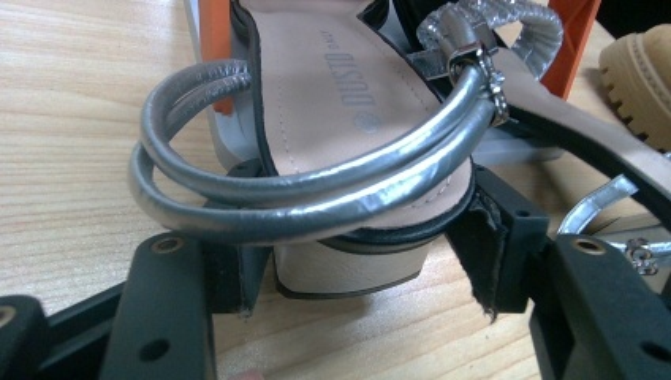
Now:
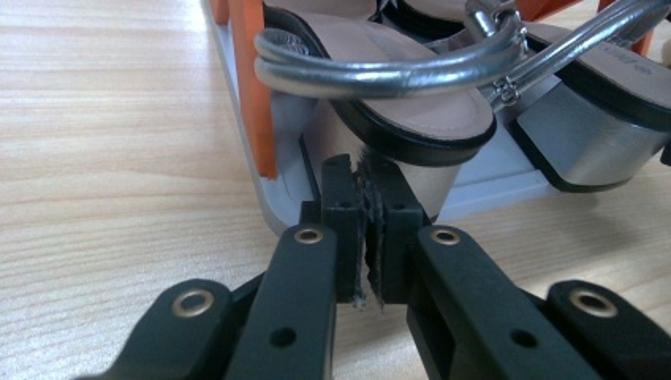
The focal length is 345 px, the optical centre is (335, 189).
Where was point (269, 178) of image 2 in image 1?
[224, 114]
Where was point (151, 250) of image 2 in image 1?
[93, 171]
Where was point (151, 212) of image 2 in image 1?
[96, 135]
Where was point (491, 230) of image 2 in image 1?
hidden
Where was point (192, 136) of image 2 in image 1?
[147, 69]
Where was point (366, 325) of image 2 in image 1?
hidden
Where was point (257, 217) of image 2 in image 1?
[208, 152]
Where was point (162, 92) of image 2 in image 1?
[117, 22]
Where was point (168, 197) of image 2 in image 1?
[116, 123]
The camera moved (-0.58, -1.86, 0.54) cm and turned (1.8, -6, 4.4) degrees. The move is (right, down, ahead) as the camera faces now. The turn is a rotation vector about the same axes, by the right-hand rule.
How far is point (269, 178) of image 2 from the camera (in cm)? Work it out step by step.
Same point in image 1: (224, 114)
Lens distortion: small
Without the rotation = (224, 114) rotated by (-1.8, 6, -4.4) degrees = (258, 134)
Parallax in y = 134 - 178 = -44 px
Pixels from centre = 134 - 189 = -55 px
Depth = (focal length * move down - pixels from centre * move ahead) / parallax = (345 * (-1.86) - (-55) * 0.54) / (-44) = (-641.7 - (-29.7)) / (-44) = -612 / (-44) = 13.9 cm
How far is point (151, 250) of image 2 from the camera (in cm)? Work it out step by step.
Same point in image 1: (93, 171)
Lens distortion: small
Without the rotation = (93, 171) rotated by (-1.8, 6, -4.4) degrees = (143, 199)
Parallax in y = 199 - 250 = -51 px
Pixels from centre = 199 - 189 = 10 px
Depth = (focal length * move down - pixels from centre * move ahead) / parallax = (345 * (-1.86) - 10 * 0.54) / (-51) = (-641.7 - 5.4) / (-51) = -647.1 / (-51) = 12.7 cm
